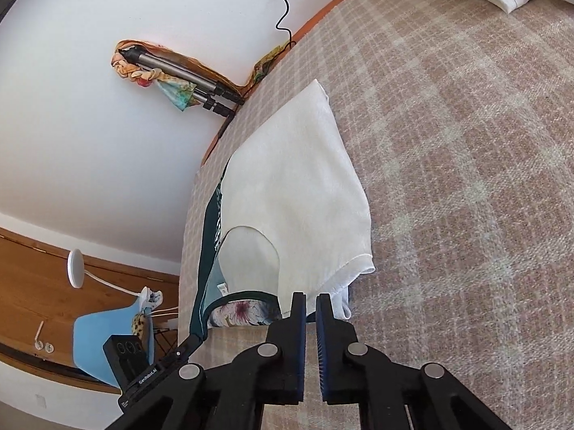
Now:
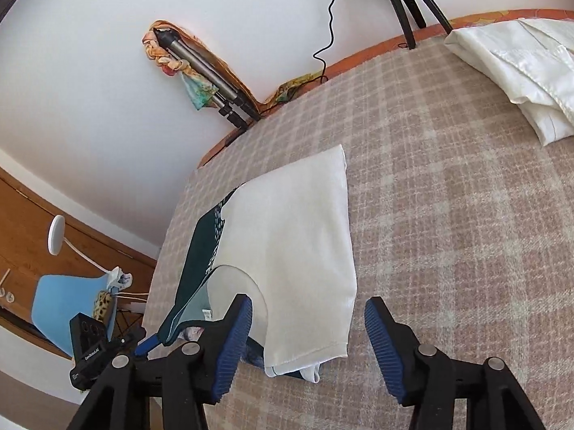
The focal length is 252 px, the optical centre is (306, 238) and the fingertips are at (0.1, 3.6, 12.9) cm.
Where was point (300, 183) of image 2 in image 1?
[286, 125]
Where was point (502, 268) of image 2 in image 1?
[516, 121]
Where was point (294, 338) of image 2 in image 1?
[308, 271]
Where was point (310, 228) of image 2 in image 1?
[305, 161]
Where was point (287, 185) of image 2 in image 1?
[275, 132]
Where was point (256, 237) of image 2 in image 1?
[255, 191]
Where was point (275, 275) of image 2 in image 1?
[280, 218]
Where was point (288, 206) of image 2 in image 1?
[282, 152]
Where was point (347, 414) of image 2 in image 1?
[394, 350]
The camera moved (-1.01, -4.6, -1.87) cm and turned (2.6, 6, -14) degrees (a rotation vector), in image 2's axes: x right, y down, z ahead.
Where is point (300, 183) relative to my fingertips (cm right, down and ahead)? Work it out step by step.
Match in image 1: (286, 125)
Lens distortion: too large to triangulate
Estimated depth ≈ 26.0 cm
Right of the camera = (x − centre x) × depth ÷ focal length = (300 − 306) × 26.0 ÷ 252 = -0.6 cm
Down from the camera = (y − centre y) × depth ÷ focal length = (183 − 238) × 26.0 ÷ 252 = -5.7 cm
From the fingertips = (right, down, depth) − fingertips = (-0.6, -5.7, 26.0) − (0.1, 3.6, 12.9) = (-0.7, -9.3, 13.1) cm
Would closing now pinch that exact spot? no
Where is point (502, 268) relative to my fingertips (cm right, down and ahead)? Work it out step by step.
Match in image 1: (516, 121)
Lens distortion: too large to triangulate
Estimated depth ≈ 11.2 cm
Right of the camera ≈ 11.4 cm
Down from the camera ≈ 1.8 cm
From the fingertips = (right, down, depth) − fingertips = (11.4, 1.8, 11.2) − (0.1, 3.6, 12.9) = (11.3, -1.8, -1.7) cm
Would closing now pinch that exact spot? no
